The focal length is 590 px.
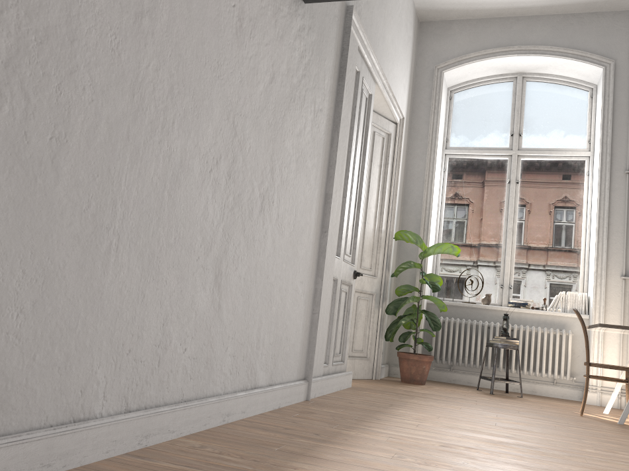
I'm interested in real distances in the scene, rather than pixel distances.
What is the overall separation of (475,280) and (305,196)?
13.2ft

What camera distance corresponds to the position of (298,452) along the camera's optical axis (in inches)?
95.7

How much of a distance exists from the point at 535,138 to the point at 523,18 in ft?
4.73

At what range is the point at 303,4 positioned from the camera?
3.59 m

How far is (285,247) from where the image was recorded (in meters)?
3.56

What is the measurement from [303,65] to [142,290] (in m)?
2.01

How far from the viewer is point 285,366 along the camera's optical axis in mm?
3677

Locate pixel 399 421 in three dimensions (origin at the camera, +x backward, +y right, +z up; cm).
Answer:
(-358, 52, -113)

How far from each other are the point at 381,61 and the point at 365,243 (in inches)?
72.4

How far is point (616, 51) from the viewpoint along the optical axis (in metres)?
6.67

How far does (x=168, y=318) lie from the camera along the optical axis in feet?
7.81

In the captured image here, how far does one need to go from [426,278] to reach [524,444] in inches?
141

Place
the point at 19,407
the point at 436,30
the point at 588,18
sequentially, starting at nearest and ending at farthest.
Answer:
the point at 19,407, the point at 588,18, the point at 436,30

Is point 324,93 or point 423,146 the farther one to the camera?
point 423,146

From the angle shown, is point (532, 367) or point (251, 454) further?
point (532, 367)

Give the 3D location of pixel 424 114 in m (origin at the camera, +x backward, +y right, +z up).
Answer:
(-7.24, 1.35, 1.50)

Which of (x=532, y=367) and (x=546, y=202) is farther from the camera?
(x=546, y=202)

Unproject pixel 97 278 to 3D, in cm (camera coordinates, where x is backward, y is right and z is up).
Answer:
(-196, -72, -14)

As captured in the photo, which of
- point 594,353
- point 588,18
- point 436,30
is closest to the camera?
point 594,353

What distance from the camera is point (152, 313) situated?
2.27m

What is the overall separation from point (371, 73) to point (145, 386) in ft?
12.8

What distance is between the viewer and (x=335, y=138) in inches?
169

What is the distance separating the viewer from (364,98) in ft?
17.3
